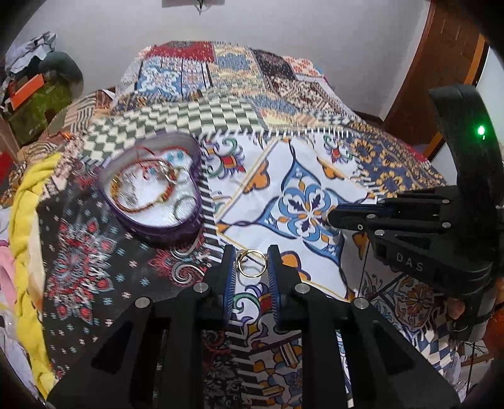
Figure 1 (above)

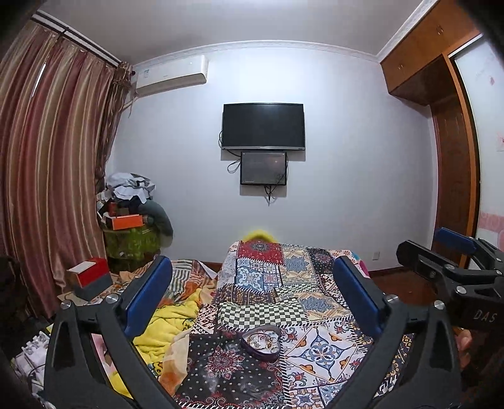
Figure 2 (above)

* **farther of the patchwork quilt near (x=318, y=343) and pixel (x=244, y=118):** pixel (x=244, y=118)
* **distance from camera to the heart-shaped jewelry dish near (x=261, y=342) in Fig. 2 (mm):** 375
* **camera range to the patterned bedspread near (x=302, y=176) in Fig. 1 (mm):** 200
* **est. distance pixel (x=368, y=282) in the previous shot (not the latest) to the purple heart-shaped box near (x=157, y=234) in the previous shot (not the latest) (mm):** 186
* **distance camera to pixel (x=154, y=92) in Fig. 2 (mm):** 1717
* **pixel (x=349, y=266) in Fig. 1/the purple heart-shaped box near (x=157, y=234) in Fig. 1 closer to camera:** purple heart-shaped box near (x=157, y=234) in Fig. 1
